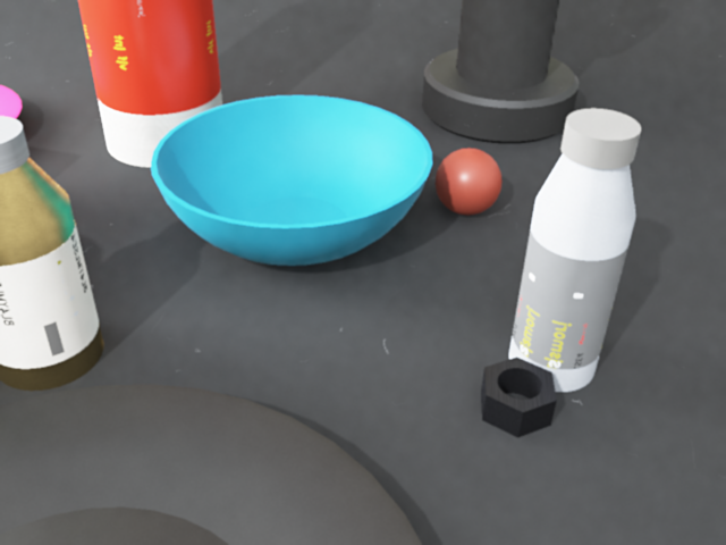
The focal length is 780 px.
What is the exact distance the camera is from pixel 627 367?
1.301 feet

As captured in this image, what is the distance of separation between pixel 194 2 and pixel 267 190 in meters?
0.130

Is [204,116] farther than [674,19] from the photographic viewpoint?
No

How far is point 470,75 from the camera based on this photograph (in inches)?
23.67

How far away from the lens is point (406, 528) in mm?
295

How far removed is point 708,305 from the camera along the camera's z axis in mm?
439

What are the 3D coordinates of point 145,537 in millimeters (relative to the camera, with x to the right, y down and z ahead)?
(-86, 105, 307)

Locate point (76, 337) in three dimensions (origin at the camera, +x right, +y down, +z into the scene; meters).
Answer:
(-0.137, 0.031, 0.372)

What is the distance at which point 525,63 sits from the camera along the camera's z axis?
1.915ft

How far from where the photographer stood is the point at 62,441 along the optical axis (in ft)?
1.096

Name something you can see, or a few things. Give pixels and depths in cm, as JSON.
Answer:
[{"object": "bowl", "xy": [292, 176], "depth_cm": 53.0}, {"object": "nut", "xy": [521, 384], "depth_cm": 37.6}, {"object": "bottle", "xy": [577, 248], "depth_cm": 33.2}, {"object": "ball", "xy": [467, 182], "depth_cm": 48.4}]

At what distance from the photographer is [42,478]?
32.3cm

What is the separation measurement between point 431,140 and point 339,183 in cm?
11.0

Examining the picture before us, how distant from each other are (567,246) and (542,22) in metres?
0.295

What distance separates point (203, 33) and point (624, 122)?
0.313 metres

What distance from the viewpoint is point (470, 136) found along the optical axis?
59.6 cm

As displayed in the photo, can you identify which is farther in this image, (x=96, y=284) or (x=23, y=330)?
(x=96, y=284)

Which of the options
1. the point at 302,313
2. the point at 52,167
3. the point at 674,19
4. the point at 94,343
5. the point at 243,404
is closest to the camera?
the point at 243,404
